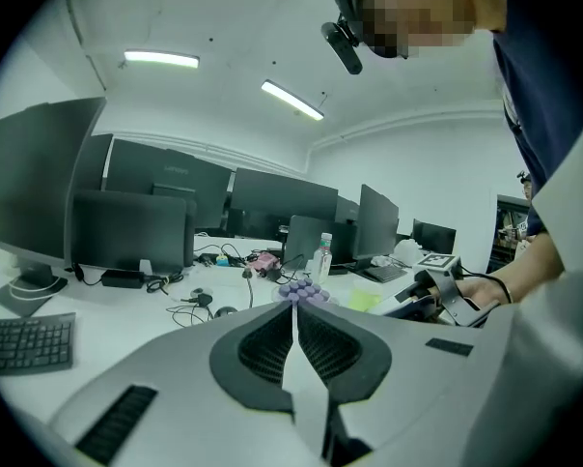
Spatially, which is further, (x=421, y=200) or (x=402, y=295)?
(x=421, y=200)

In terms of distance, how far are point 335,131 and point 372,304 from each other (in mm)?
3677

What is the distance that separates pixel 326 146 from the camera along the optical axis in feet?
10.964

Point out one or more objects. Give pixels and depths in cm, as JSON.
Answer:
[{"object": "purple keys", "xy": [301, 291], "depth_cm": 21.3}]

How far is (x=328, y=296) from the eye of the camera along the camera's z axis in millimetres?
222

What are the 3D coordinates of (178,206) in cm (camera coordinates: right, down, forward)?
(-33.9, -8.0, 36.9)

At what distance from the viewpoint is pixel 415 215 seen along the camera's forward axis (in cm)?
184.1

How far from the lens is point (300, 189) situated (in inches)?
31.49

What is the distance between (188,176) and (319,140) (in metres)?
3.525

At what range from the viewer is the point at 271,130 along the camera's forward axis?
115.70 inches

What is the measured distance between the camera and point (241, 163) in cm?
292.2

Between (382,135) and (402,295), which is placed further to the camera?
(382,135)

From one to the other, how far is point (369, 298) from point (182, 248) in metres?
0.572

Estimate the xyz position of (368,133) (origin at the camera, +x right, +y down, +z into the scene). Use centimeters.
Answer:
(159.0, -206.5, 246.3)

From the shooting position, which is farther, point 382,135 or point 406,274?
point 382,135

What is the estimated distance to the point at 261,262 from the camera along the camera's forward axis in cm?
63.3

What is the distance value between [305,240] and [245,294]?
0.338 meters

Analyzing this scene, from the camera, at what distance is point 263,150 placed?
9.700ft
